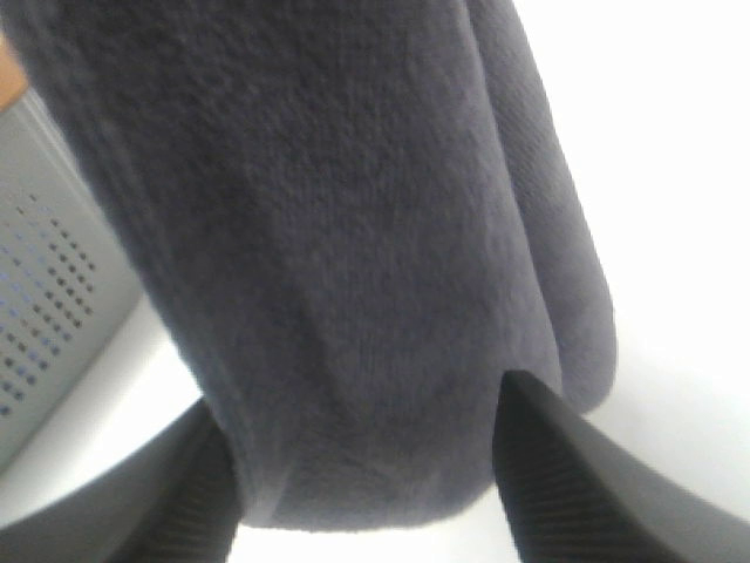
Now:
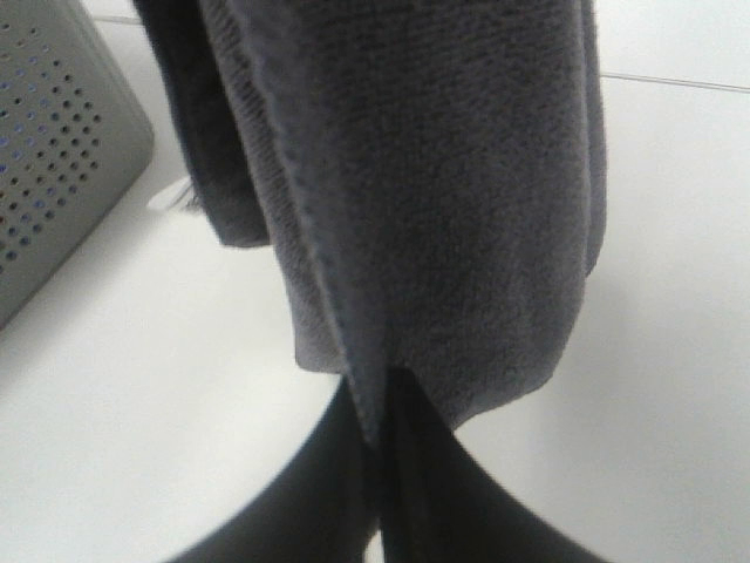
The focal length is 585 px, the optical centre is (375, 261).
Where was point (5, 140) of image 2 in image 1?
[3, 300]
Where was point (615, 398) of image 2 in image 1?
hidden
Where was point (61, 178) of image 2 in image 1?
[56, 328]
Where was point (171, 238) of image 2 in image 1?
[164, 376]
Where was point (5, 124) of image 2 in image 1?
[3, 285]
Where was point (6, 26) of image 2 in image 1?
[9, 198]
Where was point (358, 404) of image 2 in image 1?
on the gripper
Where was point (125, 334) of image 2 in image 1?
hidden
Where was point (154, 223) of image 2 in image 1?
[146, 361]
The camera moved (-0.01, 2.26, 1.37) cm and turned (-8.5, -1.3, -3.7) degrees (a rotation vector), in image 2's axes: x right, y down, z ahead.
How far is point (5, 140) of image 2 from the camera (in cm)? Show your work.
In image 1: (3, 300)
Lens distortion: small
Without the rotation = (3, 300) rotated by (8.5, 1.3, 3.7) degrees = (21, 190)
Disparity in y = 190 - 140 = 50 px
Pixels from centre = 190 - 261 = -71 px
Depth = (focal length * move down - pixels from centre * move ahead) / disparity = (585 * 2.26 - (-71) * 1.37) / 50 = (1322.1 - (-97.27)) / 50 = 1419.37 / 50 = 28.4 cm
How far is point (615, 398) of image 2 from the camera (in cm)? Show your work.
In image 1: hidden, so can't triangulate
Estimated depth: about 27.6 cm
